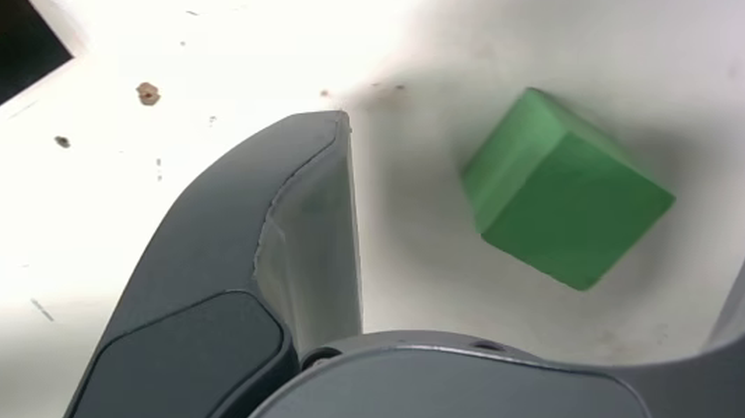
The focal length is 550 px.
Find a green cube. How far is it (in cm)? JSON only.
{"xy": [565, 192], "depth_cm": 14.8}
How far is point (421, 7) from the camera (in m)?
0.168
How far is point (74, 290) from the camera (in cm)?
22.2
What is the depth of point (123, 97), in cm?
18.5
